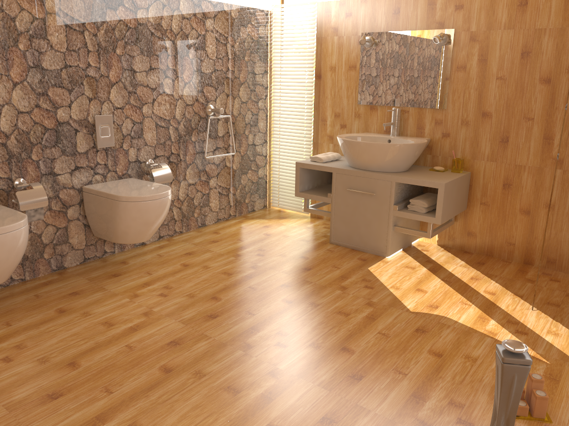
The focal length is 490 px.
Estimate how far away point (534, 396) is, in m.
1.763
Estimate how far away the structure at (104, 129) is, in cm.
308.6
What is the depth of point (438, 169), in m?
3.427
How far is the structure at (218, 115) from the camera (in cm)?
376.6
